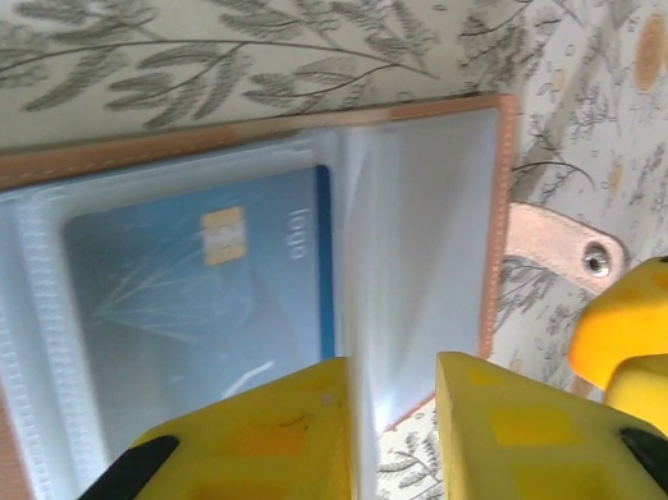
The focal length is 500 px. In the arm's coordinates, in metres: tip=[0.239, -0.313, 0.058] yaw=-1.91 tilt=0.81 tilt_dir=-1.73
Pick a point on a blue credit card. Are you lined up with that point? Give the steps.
Blue credit card: pixel (204, 297)
Where the gripper would land if it went straight down: (296, 315)
Gap right in the picture ~ -0.020 m
Gap up in the picture ~ 0.013 m
Picture right, in the arm's axes = (cos(yaw), sin(yaw)) = (cos(-1.91), sin(-1.91)) = (-0.333, -0.943)
Picture up, in the arm's axes = (-sin(yaw), cos(yaw)) = (0.943, -0.333)
Move = gap right * picture right + gap up * picture up = -0.020 * (-0.333, -0.943) + 0.013 * (0.943, -0.333) = (0.019, 0.015) m
Target = tip + move = (0.239, -0.313) + (0.019, 0.015) = (0.258, -0.298) m
Distance to move = sqrt(0.019**2 + 0.015**2) = 0.024 m
Lined up (within 0.02 m)? 0.024 >= 0.02, so no
